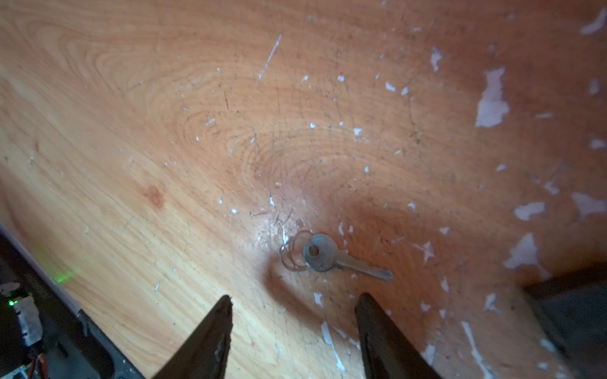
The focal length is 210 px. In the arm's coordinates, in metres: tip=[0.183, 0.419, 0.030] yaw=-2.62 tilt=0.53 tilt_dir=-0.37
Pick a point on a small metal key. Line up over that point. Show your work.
Small metal key: at (323, 255)
Where the gripper would land: (303, 288)
Error right in the image ≈ 0.010 m
Error up in the image ≈ 0.017 m
Image right, in the arm's axes = (cos(yaw), sin(yaw)) = (cos(-2.62), sin(-2.62)) = (-0.867, -0.498)
Image up, in the arm's axes = (-sin(yaw), cos(yaw)) = (0.498, -0.867)
Move = error right * image right + error up * image up = 0.010 * (-0.867, -0.498) + 0.017 * (0.498, -0.867) = (0.000, -0.020) m
Goal = tip + move = (0.183, 0.419) + (0.000, -0.020) = (0.183, 0.399) m
Distance to move = sqrt(0.000^2 + (-0.020)^2) = 0.02000 m
Lined up before the move (within 0.02 m)? 0.02000 >= 0.02, so no
